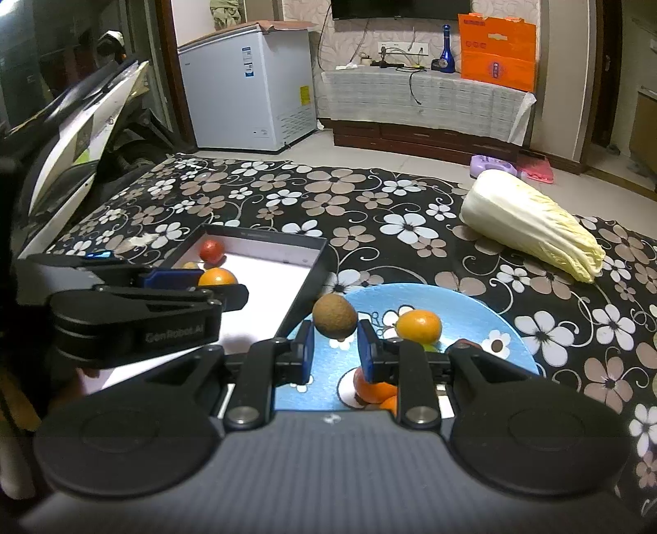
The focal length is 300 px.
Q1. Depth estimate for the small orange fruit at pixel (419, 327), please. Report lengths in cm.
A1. Approx. 23.4 cm.

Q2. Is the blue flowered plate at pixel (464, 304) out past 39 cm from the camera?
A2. Nope.

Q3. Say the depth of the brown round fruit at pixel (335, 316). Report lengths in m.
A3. Approx. 0.146 m.

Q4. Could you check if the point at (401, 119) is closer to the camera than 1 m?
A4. Nope.

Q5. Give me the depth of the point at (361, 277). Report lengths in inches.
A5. Approx. 13.0 in.

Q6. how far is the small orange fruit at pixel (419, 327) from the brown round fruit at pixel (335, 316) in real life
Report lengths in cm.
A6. Approx. 11.5 cm.

